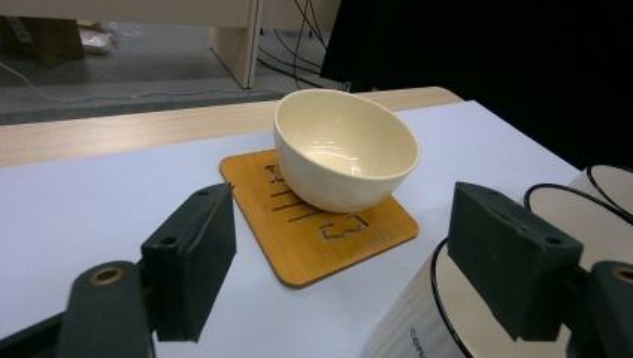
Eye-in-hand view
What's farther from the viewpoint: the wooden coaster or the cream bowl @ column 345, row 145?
The cream bowl is more distant.
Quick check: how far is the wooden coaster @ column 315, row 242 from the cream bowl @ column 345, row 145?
I get 10.8 cm.
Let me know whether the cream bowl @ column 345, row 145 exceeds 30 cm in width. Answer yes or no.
no
